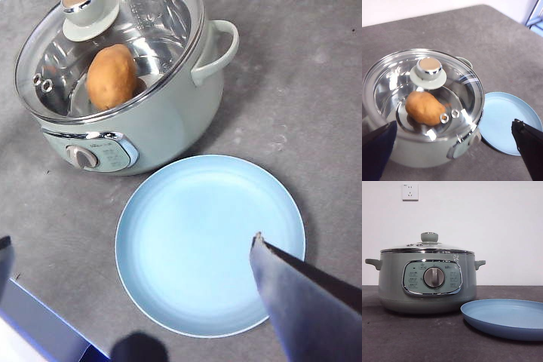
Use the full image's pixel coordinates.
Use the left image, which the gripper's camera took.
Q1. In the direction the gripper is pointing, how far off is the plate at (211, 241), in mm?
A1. Roughly 211 mm

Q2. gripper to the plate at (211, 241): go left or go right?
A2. Right

